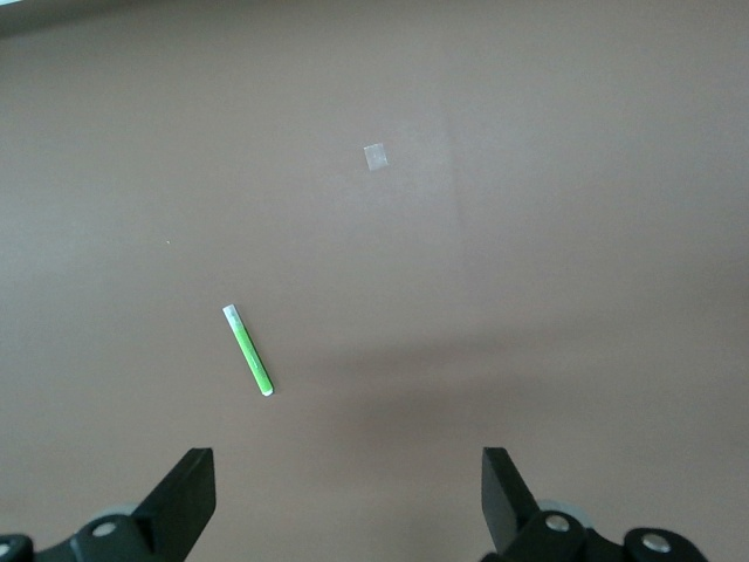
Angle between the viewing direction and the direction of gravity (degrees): 9 deg
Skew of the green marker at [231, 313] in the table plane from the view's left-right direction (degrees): 64 deg
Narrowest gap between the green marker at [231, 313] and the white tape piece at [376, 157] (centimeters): 25.7 centimetres
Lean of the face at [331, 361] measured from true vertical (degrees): 90 deg
